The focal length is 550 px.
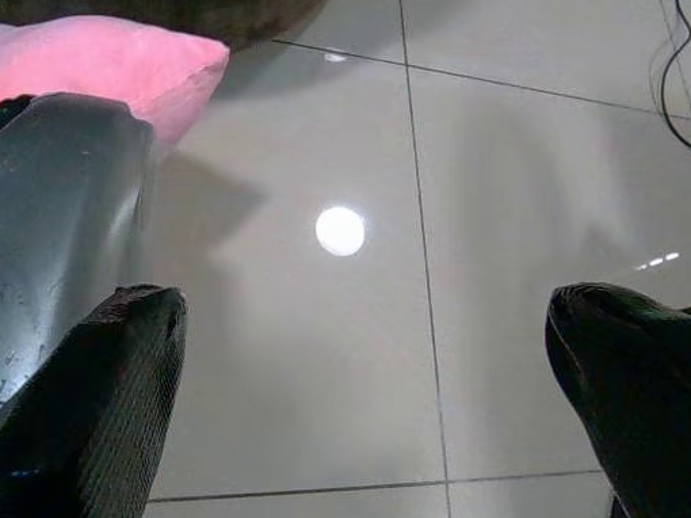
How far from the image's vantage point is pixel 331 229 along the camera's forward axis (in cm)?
66.4

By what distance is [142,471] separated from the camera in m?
0.078

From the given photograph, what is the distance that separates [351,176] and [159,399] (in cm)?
63.1

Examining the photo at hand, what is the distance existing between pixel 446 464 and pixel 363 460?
10.0 centimetres

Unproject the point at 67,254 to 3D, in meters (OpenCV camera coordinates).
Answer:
(-0.096, -0.002, 0.187)

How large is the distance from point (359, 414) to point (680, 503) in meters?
0.550

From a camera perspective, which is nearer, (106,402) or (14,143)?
(106,402)

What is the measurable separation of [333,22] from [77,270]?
706 mm

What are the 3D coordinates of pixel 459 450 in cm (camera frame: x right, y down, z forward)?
(12.9, 21.7, 63.1)

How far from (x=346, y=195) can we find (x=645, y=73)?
643mm

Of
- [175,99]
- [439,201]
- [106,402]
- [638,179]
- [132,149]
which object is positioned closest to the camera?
[106,402]

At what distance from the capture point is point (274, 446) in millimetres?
557

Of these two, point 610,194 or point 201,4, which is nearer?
point 201,4

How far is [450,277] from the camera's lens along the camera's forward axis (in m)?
0.706

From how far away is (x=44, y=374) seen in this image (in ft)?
0.221

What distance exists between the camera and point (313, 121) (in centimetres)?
71.2

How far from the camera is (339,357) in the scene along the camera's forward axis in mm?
614

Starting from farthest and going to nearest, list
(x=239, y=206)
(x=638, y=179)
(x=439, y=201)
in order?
(x=638, y=179), (x=439, y=201), (x=239, y=206)

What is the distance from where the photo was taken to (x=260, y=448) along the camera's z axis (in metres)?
0.552

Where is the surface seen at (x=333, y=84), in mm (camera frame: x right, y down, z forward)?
(-16, -237, 749)

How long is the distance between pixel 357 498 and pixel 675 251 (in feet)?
2.068

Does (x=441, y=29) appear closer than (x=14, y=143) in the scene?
No

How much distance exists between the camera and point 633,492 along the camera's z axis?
0.081 m
